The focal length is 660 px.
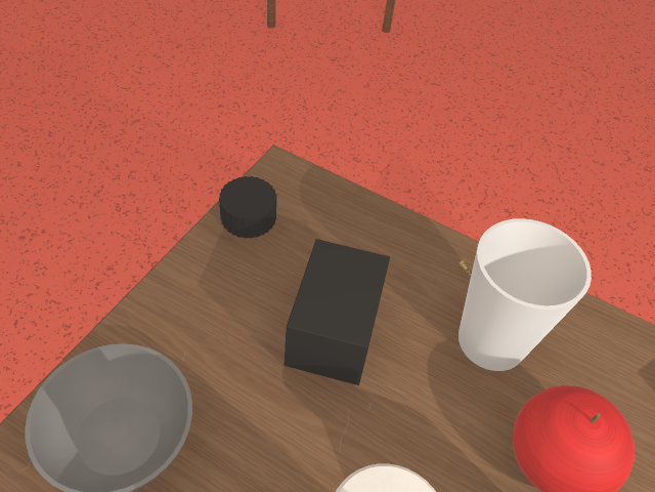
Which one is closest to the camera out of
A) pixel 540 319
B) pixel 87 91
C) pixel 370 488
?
pixel 370 488

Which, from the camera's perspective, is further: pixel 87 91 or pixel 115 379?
pixel 87 91

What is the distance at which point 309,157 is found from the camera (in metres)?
1.789

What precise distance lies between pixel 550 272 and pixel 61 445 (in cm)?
37.8

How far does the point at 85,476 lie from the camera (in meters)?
0.447

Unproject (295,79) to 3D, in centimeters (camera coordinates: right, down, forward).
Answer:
(-9.8, -50.4, 199.4)

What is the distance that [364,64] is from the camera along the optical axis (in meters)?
2.068

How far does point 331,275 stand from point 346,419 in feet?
0.359

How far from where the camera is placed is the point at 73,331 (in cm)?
140.1

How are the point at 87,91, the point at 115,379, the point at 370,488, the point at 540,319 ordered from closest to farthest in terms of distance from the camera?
the point at 370,488 < the point at 540,319 < the point at 115,379 < the point at 87,91

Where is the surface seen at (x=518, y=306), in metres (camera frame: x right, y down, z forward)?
(0.128, 0.041, 0.447)

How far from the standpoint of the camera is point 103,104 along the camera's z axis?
186.1 centimetres

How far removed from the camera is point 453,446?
1.612ft

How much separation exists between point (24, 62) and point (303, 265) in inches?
67.93

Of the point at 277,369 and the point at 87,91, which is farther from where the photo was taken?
the point at 87,91

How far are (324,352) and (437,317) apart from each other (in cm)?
12.1

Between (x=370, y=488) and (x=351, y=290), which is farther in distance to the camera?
(x=351, y=290)

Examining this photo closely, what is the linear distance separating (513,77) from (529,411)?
180.3 centimetres

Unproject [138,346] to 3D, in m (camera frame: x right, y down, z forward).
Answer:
(-0.138, 0.074, 0.479)

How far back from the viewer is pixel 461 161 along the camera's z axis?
1.823 m

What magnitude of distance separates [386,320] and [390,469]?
0.224 metres

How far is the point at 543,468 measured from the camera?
0.435 metres

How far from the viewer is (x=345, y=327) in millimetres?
478
